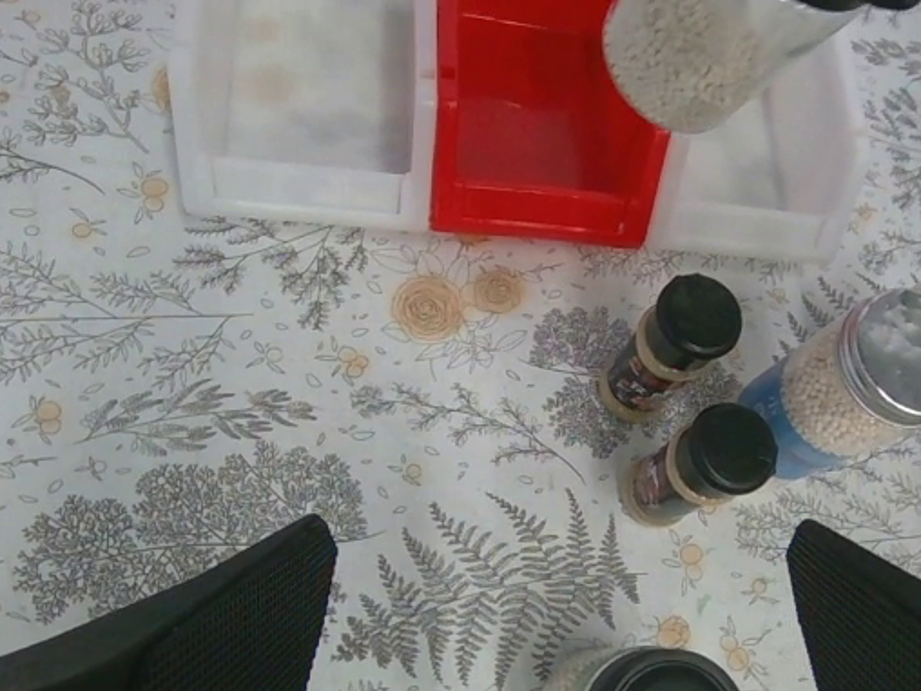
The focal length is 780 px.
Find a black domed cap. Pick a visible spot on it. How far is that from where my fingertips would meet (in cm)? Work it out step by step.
Where the fingertips would meet: at (564, 534), depth ≈ 14.9 cm
Black domed cap: at (697, 301), depth ≈ 35.1 cm
Ahead = object depth - fingertip depth = 35.1 - 14.9 = 20.2 cm
Right of the fingertips ≈ 5.7 cm
Down from the fingertips ≈ -7.9 cm
Straight-line distance = sqrt(ahead^2 + right^2 + down^2) = sqrt(20.2^2 + 5.7^2 + (-7.9)^2) = 22.4 cm
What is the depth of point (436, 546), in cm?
39.7
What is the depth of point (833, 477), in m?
0.465
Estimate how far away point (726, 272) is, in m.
0.487
